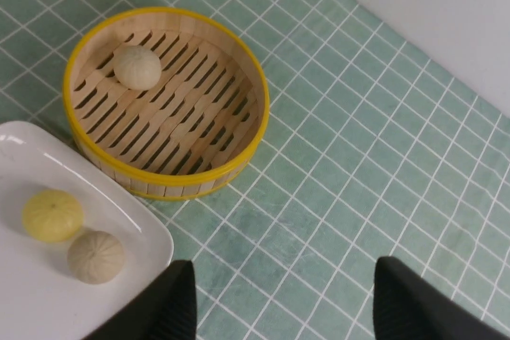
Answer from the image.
Operator: Is the basket's width under 0.5 meters?
Robot: yes
Operator: the depth at the plate?
Robot: about 0.418 meters
Operator: Kindly provide the distance between the basket at x=169, y=137 and the plate at x=21, y=300.
Robot: about 0.222 meters
